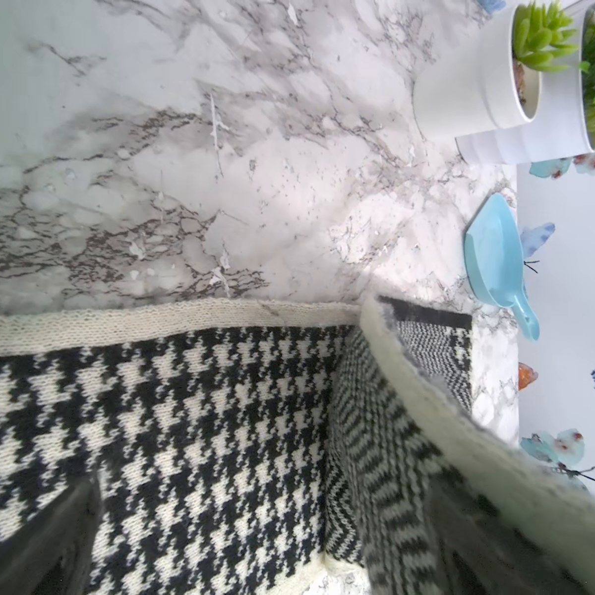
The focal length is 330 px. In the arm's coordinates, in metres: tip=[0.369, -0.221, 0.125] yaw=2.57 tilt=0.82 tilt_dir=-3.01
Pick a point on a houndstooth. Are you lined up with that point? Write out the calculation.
Houndstooth: at (135, 411)
Spot straight below the gripper: (130, 410)
Error right in the picture ≈ 0.003 m
Error up in the picture ≈ -0.001 m
Picture right, in the arm's axes = (cos(yaw), sin(yaw)) = (cos(2.57), sin(2.57)) = (-0.841, 0.541)
Picture up, in the arm's axes = (-sin(yaw), cos(yaw)) = (-0.541, -0.841)
Move = error right * picture right + error up * picture up = 0.003 * (-0.841, 0.541) + (-0.001) * (-0.541, -0.841) = (-0.002, 0.002) m
Target = tip + move = (0.369, -0.221) + (-0.002, 0.002) = (0.367, -0.219) m
Distance to move = sqrt((-0.002)^2 + 0.002^2) = 0.003 m
Lined up (within 0.02 m)? 0.003 < 0.02, so yes
